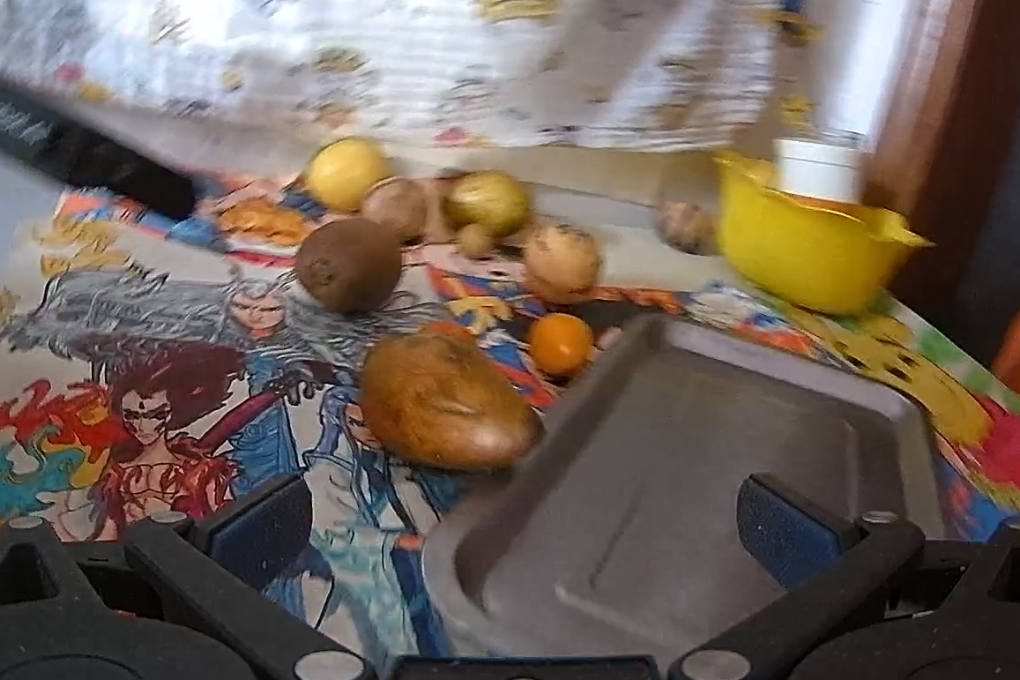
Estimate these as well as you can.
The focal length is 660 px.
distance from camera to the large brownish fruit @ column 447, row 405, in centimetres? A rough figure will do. 23 centimetres
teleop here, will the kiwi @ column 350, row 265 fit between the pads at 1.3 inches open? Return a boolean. False
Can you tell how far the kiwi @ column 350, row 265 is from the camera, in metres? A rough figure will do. 0.33 metres
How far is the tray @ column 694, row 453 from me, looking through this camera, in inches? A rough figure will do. 12 inches
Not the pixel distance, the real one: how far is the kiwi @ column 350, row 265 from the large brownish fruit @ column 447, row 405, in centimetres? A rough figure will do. 13 centimetres
